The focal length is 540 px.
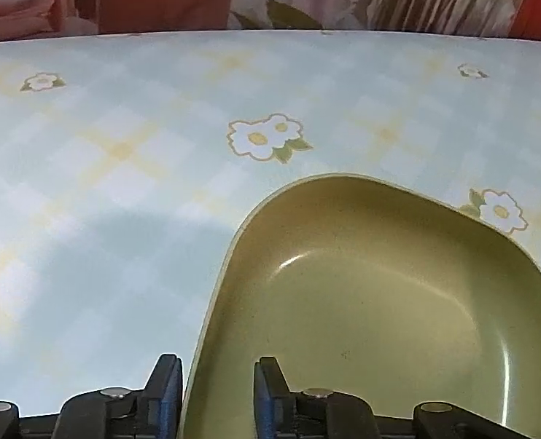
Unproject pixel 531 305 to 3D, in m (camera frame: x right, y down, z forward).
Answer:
(0.105, 0.033, 0.198)

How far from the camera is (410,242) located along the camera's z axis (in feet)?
0.70

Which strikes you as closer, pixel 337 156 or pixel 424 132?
pixel 337 156

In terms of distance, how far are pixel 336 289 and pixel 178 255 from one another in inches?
3.04

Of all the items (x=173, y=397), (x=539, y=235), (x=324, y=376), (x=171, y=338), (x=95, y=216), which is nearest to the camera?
(x=173, y=397)

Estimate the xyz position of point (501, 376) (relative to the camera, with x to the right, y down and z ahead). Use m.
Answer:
(0.093, 0.061, 0.197)

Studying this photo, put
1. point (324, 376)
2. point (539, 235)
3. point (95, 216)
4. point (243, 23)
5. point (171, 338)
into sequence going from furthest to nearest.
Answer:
point (243, 23), point (539, 235), point (95, 216), point (171, 338), point (324, 376)

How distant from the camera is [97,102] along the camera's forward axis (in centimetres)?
29.8

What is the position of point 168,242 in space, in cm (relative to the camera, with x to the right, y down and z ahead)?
(-4.6, 1.1, 24.4)

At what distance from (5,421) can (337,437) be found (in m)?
0.06

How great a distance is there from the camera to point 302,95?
0.33 m

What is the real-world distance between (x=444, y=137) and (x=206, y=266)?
0.18 meters

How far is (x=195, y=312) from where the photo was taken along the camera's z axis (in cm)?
22.5

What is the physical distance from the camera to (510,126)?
0.36 metres

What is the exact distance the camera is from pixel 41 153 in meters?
0.27

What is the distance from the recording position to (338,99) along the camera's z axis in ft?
1.10

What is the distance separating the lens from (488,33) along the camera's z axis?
491 millimetres

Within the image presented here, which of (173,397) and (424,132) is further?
(424,132)

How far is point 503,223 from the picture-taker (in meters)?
0.29

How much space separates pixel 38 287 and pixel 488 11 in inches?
18.34

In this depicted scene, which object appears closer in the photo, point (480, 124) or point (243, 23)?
point (480, 124)

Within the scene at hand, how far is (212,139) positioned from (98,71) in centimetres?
9.2

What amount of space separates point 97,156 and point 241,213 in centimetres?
8.1
